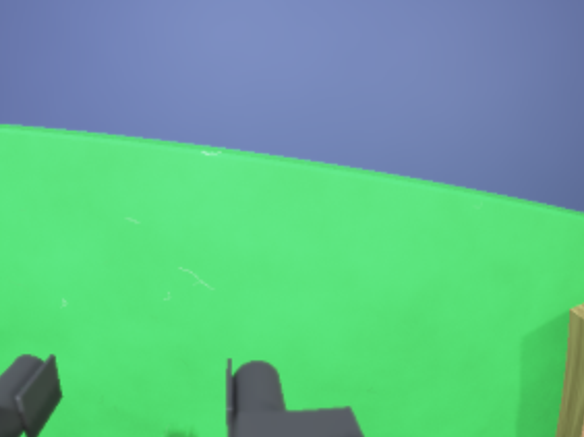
Sideways move to line up with the surface at (81,152), please. Tell me briefly. 4.6 cm left or so.
Find the gripper displacement, left-right and up-down in the camera view, that aligns it with the surface at (32,259). Answer in a sentence. Translate 8.0 cm left and 0.7 cm up.
I want to know how far the surface at (81,152) is from the camera. Tell me briefly. 20.9 cm.
How much does the wrist need to advance for the fingertips to be even with the surface at (32,259)? Tell me briefly. The surface at (32,259): 10.5 cm.
Along the approach axis only, how far from the fingertips to the surface at (123,228)? Tell me briefly. 10.0 cm ahead.
